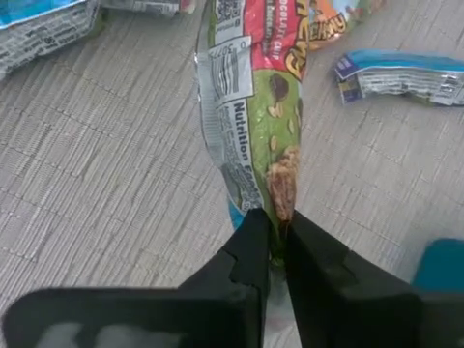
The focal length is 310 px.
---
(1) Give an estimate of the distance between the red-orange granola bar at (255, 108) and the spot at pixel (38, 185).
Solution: Approximately 5.9 in.
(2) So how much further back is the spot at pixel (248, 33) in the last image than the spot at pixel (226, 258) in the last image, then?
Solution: Approximately 0.9 in.
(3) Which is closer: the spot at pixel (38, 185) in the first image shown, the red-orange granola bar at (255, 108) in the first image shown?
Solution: The red-orange granola bar at (255, 108) in the first image shown.
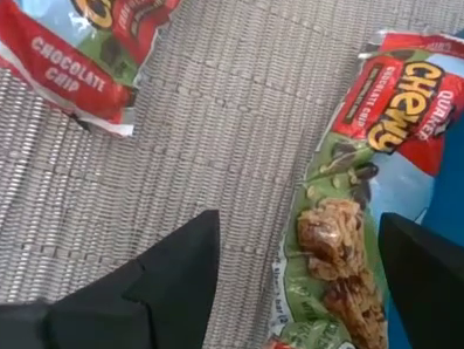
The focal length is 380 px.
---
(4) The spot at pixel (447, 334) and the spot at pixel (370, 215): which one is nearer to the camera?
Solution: The spot at pixel (447, 334).
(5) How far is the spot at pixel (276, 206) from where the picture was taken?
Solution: Approximately 4.8 in.
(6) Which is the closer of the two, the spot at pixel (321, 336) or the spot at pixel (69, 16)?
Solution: The spot at pixel (69, 16).
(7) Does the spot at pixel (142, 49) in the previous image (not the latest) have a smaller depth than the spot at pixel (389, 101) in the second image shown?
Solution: No.
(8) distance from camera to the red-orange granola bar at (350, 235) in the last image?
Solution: Approximately 4.3 in.
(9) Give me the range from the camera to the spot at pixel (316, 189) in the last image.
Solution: Approximately 4.6 in.
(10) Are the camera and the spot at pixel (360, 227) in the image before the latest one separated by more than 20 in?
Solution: No.
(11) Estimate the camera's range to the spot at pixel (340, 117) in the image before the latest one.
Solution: Approximately 8.7 in.
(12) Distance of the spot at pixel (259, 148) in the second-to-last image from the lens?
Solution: Approximately 3.5 in.
